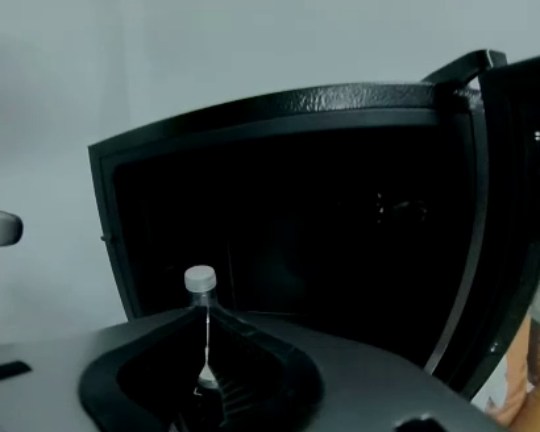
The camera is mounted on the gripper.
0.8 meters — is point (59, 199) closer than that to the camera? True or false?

true

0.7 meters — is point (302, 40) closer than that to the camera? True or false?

true

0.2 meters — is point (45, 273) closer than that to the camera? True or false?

false

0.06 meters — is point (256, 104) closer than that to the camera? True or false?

false

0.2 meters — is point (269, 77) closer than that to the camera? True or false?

false

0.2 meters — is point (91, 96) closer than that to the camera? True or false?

false

